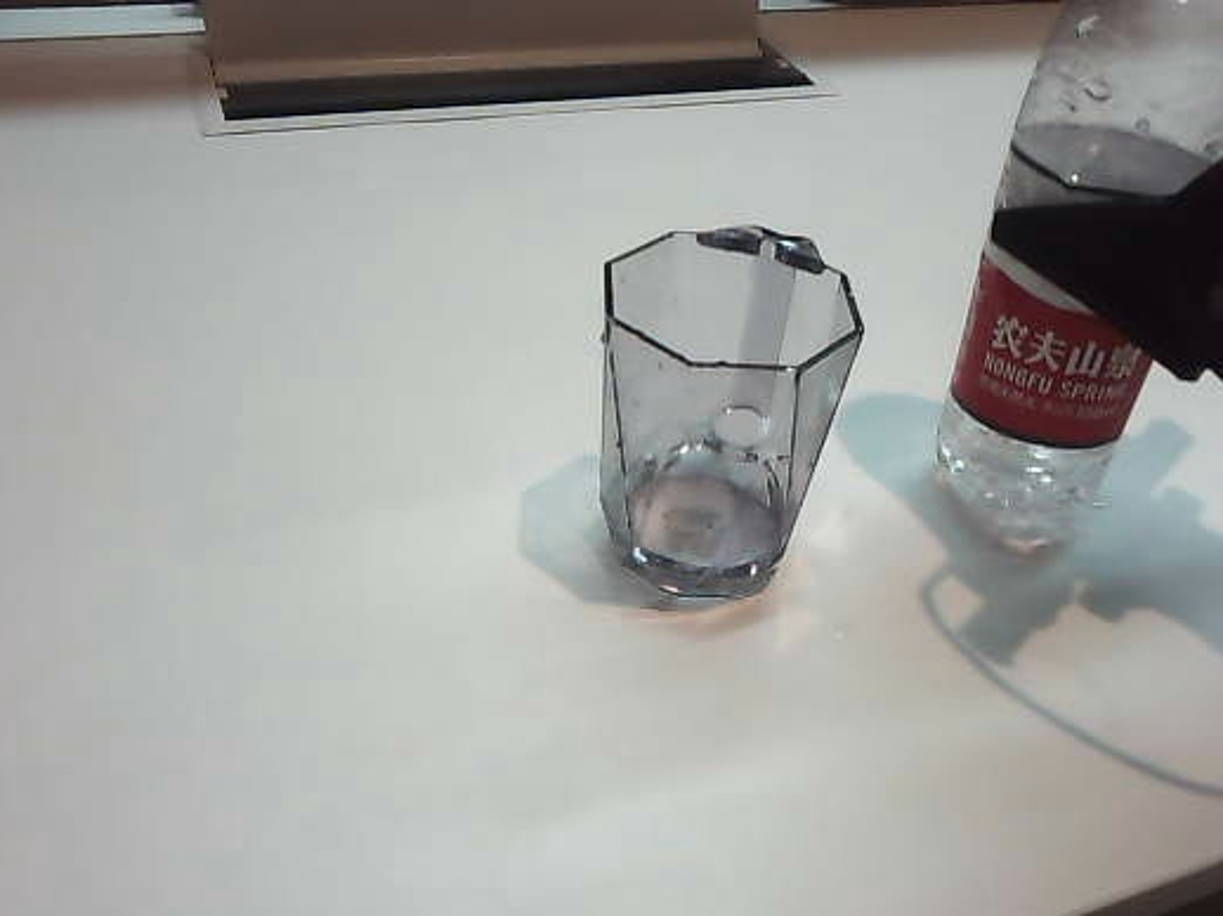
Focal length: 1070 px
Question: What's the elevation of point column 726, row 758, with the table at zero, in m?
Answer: 0.000 metres

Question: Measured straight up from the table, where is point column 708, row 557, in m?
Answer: 0.021 metres

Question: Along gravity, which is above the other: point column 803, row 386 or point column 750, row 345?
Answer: point column 803, row 386

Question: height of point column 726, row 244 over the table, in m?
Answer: 0.100 metres

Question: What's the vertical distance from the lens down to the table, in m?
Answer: 0.270 metres

